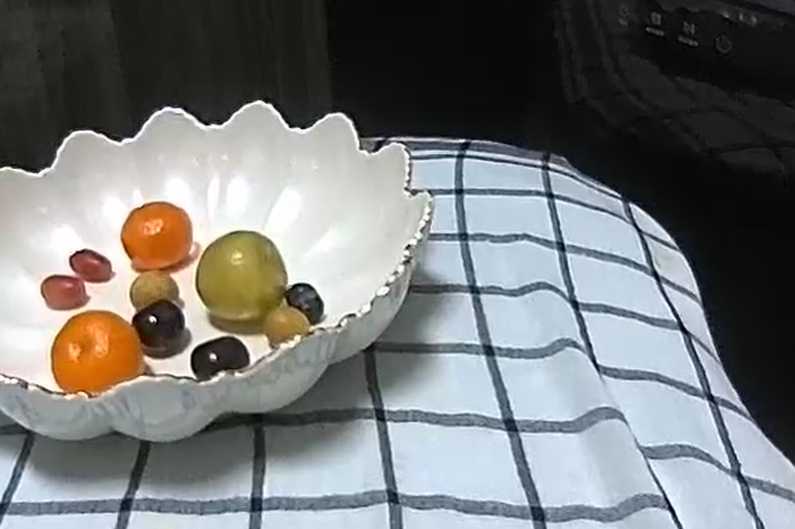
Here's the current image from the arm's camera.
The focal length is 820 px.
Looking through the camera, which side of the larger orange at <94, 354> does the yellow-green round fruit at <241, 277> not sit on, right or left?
left
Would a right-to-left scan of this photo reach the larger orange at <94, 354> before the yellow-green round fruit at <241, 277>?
no
